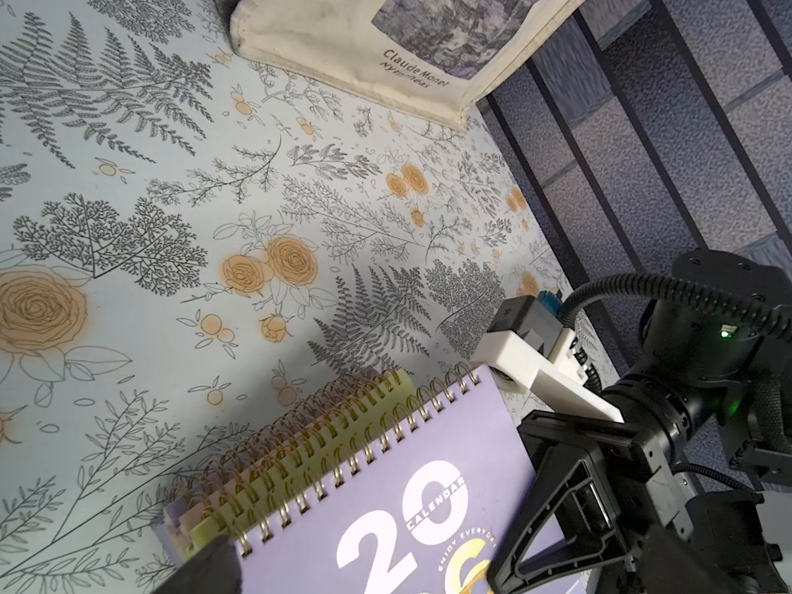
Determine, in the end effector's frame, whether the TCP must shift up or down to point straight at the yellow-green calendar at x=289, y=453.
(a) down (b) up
(a)
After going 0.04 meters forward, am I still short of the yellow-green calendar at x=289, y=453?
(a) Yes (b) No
(a)
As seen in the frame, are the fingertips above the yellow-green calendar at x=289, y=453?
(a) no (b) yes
(a)
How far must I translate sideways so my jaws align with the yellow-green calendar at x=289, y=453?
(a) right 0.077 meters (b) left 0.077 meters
(b)
